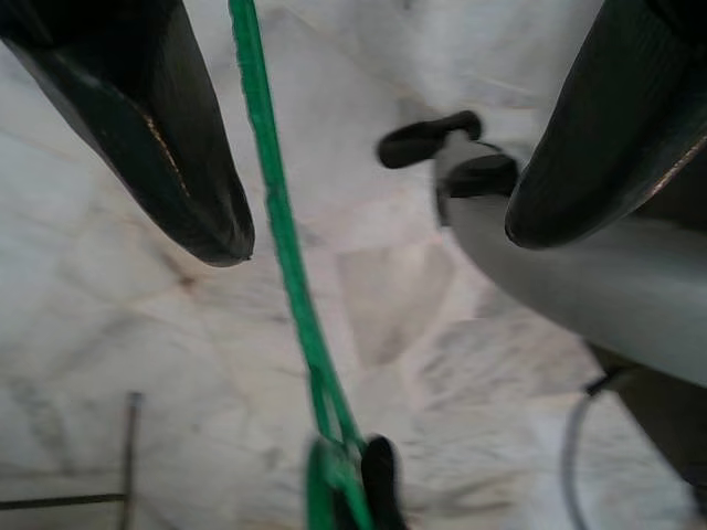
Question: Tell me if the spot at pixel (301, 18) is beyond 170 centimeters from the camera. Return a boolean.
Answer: false

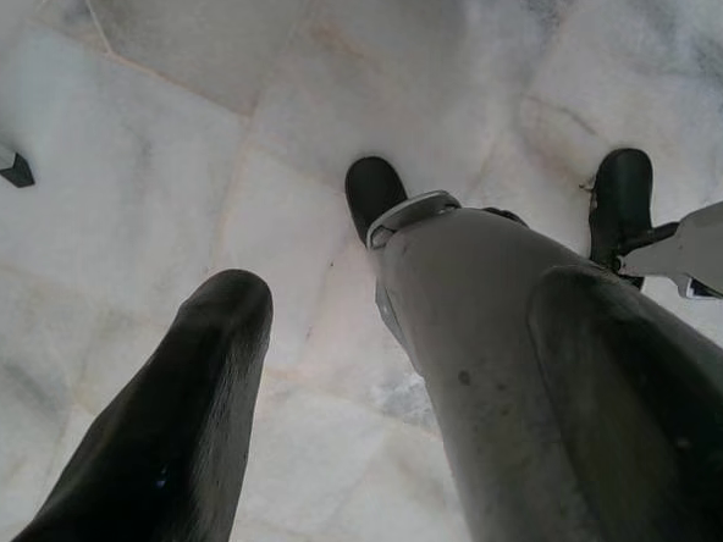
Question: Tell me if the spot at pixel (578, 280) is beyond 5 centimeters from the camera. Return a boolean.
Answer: true

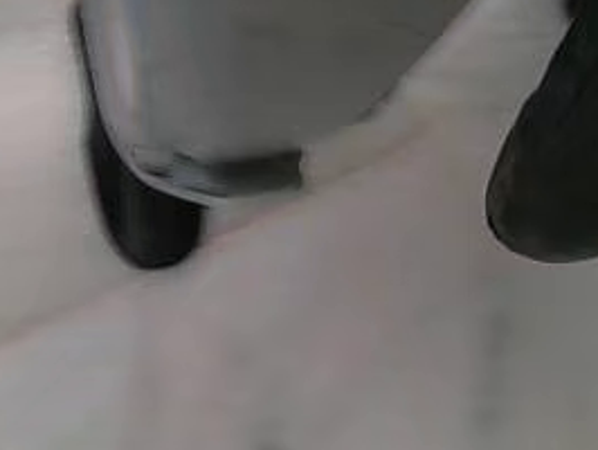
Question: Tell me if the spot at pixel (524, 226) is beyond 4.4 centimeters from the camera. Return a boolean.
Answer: true

